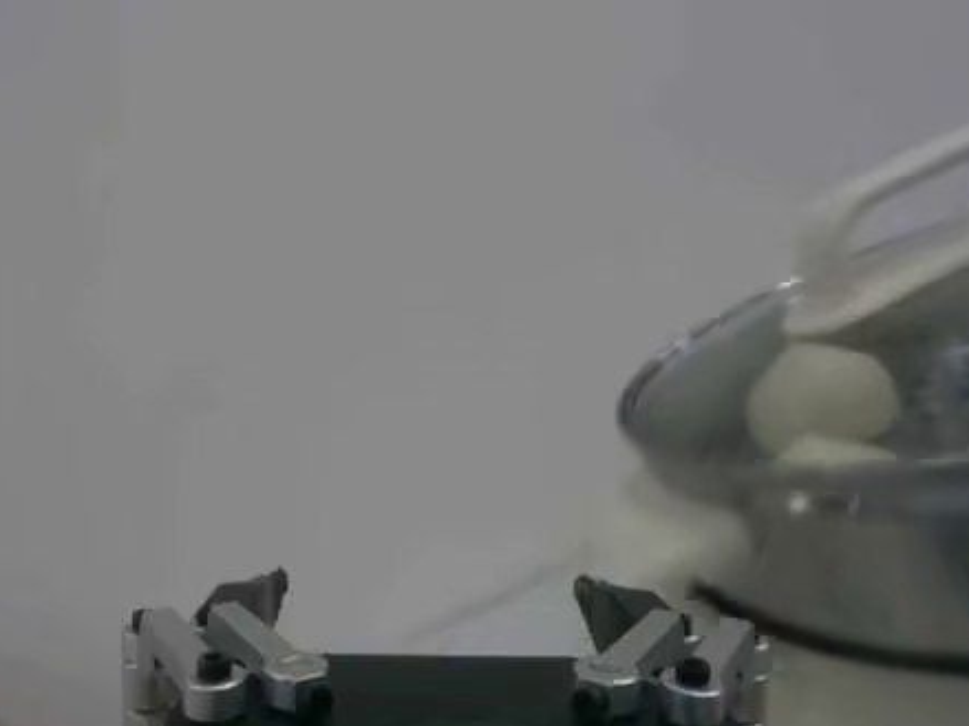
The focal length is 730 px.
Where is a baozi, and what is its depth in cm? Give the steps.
Pixel: (824, 396)
Opposite edges: (812, 346), (827, 435)
Span in pixels = √((827 - 812)² + (435 - 346)²) = 90 px
Real span ≈ 4.9 cm
Distance from the camera = focal length × real span / span in pixels = 730 × 4.9 / 90 = 39.7 cm
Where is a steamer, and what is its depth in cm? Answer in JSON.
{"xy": [932, 541], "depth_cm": 21.5}
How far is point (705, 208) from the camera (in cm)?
62.2
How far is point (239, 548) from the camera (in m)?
0.658
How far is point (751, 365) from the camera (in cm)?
40.5
